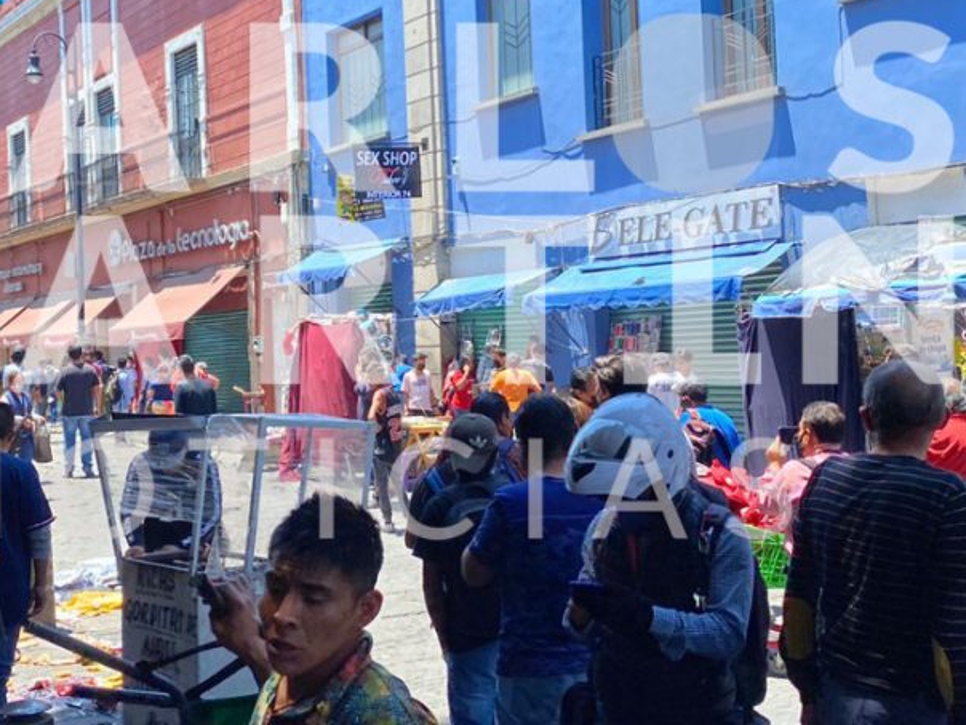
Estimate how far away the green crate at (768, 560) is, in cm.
802.3
